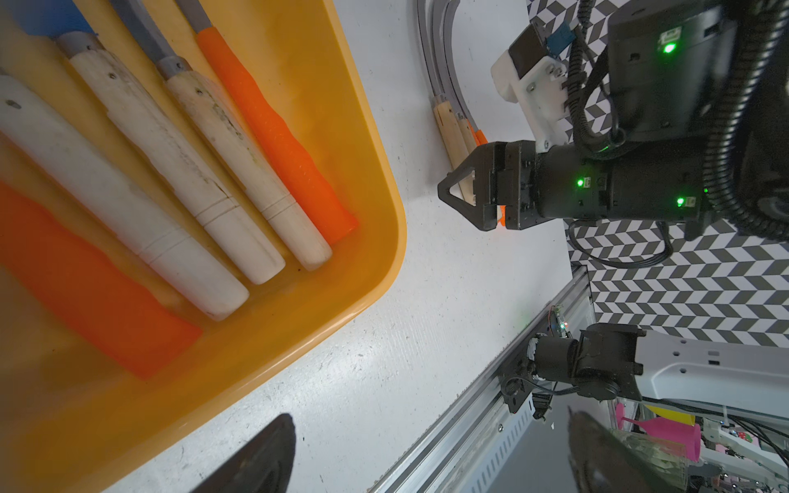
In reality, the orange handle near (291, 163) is 22 millimetres wide.
